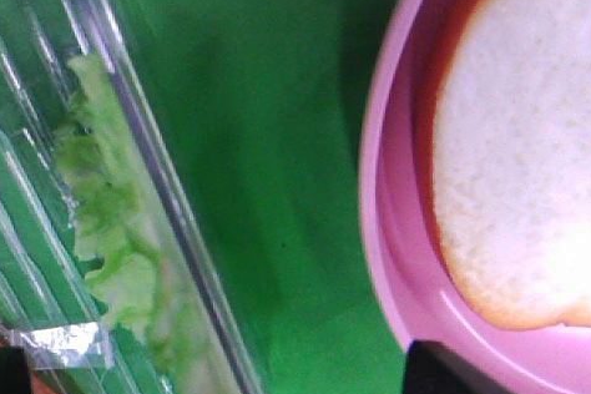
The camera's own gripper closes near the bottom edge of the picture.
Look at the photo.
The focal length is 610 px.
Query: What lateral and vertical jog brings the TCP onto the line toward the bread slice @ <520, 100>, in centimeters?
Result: right 6.6, then up 5.1
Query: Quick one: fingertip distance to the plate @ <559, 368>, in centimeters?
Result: 11.9
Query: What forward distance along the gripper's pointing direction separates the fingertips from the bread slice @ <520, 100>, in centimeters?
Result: 3.1
